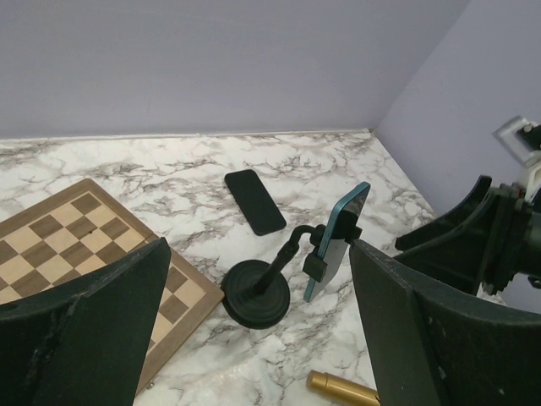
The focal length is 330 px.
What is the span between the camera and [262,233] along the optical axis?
1.979ft

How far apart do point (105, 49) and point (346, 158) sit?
0.58 metres

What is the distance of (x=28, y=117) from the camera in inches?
20.99

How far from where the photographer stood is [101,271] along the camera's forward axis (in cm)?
10.5

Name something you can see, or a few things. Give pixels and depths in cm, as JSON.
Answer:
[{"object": "flat black phone", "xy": [255, 200], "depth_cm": 64.3}]

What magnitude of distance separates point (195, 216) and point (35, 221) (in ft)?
0.76

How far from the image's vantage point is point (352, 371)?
0.51 metres

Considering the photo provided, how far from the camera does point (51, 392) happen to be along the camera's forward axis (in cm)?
7.3

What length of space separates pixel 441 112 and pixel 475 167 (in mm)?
166

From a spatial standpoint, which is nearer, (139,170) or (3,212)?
(3,212)

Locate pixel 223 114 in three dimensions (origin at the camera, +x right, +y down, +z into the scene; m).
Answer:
(-0.105, -0.198, 0.709)

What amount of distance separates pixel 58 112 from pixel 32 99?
42mm

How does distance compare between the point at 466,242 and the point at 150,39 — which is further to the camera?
the point at 150,39

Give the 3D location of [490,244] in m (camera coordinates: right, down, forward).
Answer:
(0.175, 0.030, 0.263)

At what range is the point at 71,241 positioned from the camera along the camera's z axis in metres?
0.45

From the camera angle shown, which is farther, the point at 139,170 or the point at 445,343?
the point at 139,170

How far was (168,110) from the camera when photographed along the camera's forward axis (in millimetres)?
640

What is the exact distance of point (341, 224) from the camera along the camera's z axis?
0.32 metres
